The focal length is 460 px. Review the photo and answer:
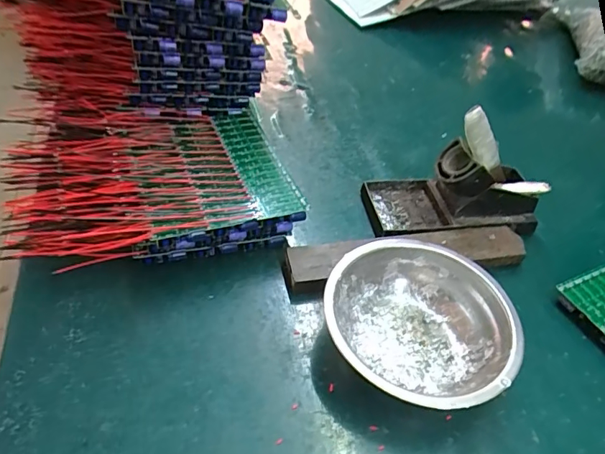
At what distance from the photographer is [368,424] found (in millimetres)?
289

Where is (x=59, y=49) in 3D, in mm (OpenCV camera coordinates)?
(-219, -160, 416)

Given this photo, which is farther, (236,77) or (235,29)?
(236,77)

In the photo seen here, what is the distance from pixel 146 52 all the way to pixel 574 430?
43.7 cm

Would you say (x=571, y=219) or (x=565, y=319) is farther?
(x=571, y=219)

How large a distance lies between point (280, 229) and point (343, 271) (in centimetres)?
7.4

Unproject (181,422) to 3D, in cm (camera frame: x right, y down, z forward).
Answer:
(-7.3, 11.8, 27.8)

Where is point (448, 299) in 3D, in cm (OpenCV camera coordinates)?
(11.2, 5.5, 35.2)

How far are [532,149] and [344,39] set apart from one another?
0.315 metres

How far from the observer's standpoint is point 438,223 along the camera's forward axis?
0.422 metres

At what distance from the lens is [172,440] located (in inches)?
10.69

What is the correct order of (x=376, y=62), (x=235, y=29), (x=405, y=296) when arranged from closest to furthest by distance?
(x=405, y=296) → (x=235, y=29) → (x=376, y=62)

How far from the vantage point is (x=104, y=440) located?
269 mm

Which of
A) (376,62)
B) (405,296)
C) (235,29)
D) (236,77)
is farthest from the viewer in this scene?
(376,62)

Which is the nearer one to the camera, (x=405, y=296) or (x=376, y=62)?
(x=405, y=296)

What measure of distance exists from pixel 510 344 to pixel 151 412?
230 mm

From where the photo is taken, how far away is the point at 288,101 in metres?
0.554

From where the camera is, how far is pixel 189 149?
398 mm

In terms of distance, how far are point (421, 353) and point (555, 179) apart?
0.942 ft

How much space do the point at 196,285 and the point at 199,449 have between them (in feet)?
0.394

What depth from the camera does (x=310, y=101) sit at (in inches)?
21.84

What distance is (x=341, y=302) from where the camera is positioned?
328mm

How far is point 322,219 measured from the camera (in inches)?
16.56
